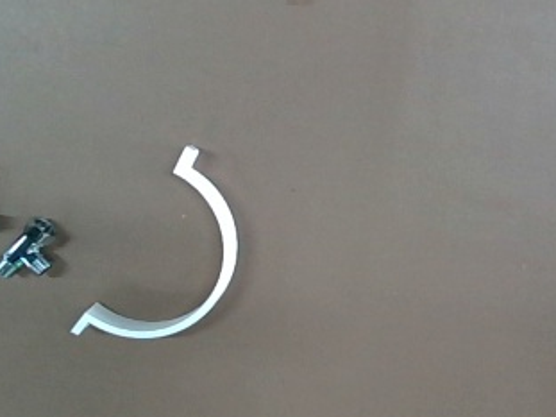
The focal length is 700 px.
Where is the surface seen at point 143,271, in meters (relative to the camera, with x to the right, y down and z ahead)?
(-0.118, 0.056, 0.647)

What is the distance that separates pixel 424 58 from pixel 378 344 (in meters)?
0.261

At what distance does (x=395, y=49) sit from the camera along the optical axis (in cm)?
59.5

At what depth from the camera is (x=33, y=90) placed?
638 millimetres

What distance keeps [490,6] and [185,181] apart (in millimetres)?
310

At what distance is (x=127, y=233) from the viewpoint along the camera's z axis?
645 mm

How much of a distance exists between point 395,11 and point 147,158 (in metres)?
0.254

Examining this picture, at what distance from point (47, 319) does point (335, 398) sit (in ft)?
0.890

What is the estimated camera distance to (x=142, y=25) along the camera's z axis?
0.619m

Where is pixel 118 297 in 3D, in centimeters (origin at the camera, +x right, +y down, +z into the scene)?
(-14.1, 8.0, 65.3)

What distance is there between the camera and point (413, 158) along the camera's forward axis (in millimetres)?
606

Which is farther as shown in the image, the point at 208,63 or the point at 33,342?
the point at 33,342

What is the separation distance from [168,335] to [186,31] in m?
0.273

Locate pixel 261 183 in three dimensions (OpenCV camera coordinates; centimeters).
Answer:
(-1.3, -2.3, 62.5)

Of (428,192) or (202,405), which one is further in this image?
(202,405)

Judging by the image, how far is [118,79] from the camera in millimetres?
627

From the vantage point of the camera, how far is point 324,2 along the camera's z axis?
1.961 feet

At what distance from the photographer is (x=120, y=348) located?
2.163 feet

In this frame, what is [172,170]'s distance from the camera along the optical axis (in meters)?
0.632

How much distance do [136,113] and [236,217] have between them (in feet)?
0.414
